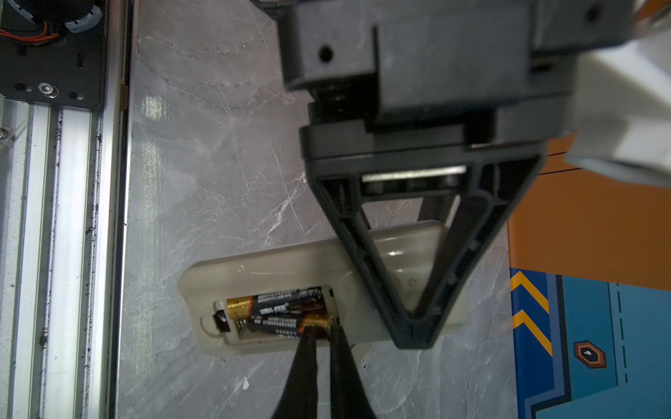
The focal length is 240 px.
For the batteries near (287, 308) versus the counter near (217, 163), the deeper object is the counter.
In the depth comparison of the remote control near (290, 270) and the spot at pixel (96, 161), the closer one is the remote control near (290, 270).
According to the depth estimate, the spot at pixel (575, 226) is 0.477 m from the camera.
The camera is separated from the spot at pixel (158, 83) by 0.267 m.
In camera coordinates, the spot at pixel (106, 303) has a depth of 0.237 m.
